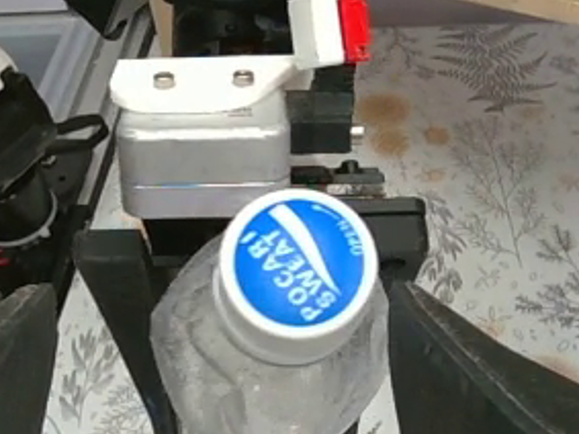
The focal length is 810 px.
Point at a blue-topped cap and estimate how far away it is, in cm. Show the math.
Pixel: (297, 261)
Opposite edges: (260, 352), (329, 194)
Size in the image = √((329 − 260)² + (352 − 194)²) = 172 px
Actual size ≈ 3.0 cm
Depth = focal length × actual size / size in the image = 810 × 3.0 / 172 = 14.1 cm
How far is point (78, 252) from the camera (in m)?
0.239
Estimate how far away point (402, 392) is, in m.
0.136
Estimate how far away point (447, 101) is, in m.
0.685
